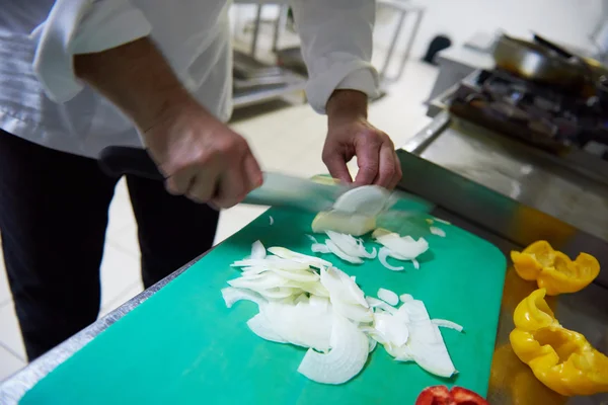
Hey, how wide's the onion slice at pixel x=338, y=355 (mm)?
45

Hey, how wide's the knife at pixel x=258, y=196 (mm)?
37

When you look at this picture and think about how far things are from the camera, which would you say is nearer, the metal pot at pixel x=538, y=63 or the onion slice at pixel x=338, y=355?
onion slice

I need the length of the yellow bell pepper at pixel x=554, y=268. In mm, please.
96

